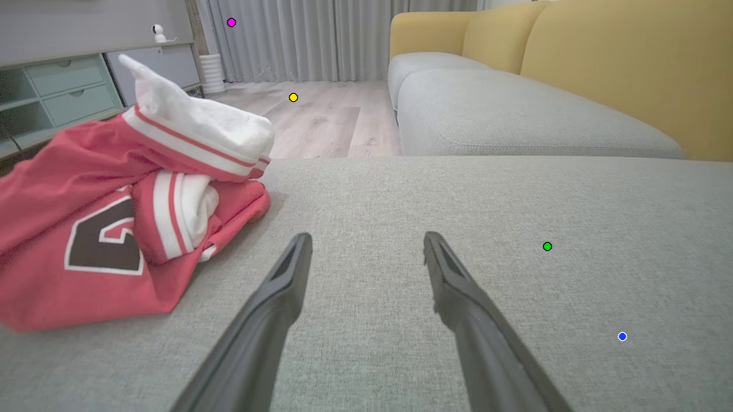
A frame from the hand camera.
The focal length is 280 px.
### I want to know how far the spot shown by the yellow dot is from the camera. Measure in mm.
2591 millimeters.

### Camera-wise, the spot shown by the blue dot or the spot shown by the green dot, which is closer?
The spot shown by the blue dot.

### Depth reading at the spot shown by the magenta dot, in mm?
3087 millimeters.

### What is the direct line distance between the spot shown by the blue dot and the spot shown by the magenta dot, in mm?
4094 millimeters.

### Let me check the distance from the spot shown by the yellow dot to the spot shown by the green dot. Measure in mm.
2763 millimeters.

